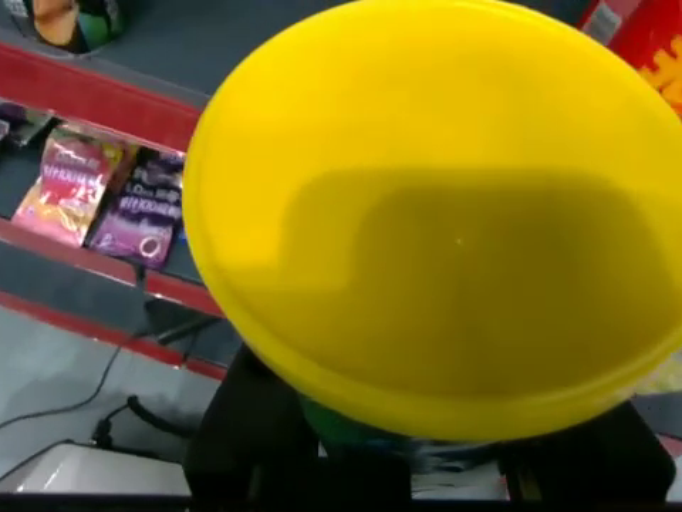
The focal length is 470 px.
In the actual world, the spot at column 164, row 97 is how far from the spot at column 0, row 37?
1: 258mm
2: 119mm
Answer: 2
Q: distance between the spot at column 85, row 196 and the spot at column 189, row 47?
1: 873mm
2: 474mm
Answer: 2
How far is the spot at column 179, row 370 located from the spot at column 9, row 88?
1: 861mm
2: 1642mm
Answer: 1
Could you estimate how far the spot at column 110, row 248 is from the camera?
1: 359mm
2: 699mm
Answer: 2
